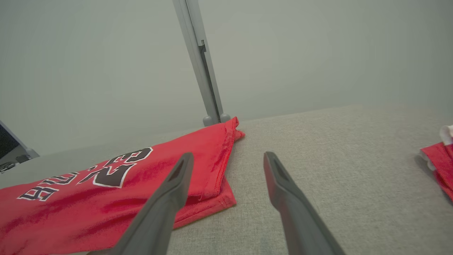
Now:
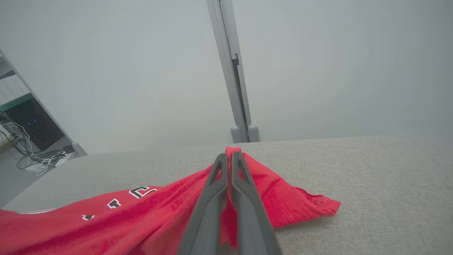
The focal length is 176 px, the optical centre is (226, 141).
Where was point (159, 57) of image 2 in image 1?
[121, 45]
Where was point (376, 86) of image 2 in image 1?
[333, 69]
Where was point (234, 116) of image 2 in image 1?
[206, 106]
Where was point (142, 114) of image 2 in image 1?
[106, 110]
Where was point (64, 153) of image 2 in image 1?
[17, 164]
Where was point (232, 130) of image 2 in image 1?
[204, 120]
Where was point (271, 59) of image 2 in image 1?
[237, 46]
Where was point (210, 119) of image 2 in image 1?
[181, 110]
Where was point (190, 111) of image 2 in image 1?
[159, 103]
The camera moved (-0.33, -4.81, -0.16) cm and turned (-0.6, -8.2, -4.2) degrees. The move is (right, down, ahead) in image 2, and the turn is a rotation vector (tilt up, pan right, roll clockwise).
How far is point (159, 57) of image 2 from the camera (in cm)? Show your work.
Match in image 1: (121, 45)
Lens distortion: small
Corrected for the turn = (121, 45) rotated by (0.6, 8.2, 4.2) degrees = (159, 43)
Shift in y = 43 - 57 = -14 px
Pixels from centre = 43 - 141 = -98 px
Depth = (focal length * move down - pixels from centre * move ahead) / shift = (176 * (-4.81) - (-98) * (-0.16)) / (-14) = (-846.56 - 15.68) / (-14) = -862.24 / (-14) = 61.6 cm
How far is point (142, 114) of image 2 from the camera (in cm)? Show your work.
Match in image 1: (106, 110)
Lens distortion: small
Corrected for the turn = (106, 110) rotated by (0.6, 8.2, 4.2) degrees = (142, 103)
Shift in y = 103 - 114 = -11 px
Pixels from centre = 103 - 141 = -38 px
Depth = (focal length * move down - pixels from centre * move ahead) / shift = (176 * (-4.81) - (-38) * (-0.16)) / (-11) = (-846.56 - 6.08) / (-11) = -852.64 / (-11) = 77.5 cm
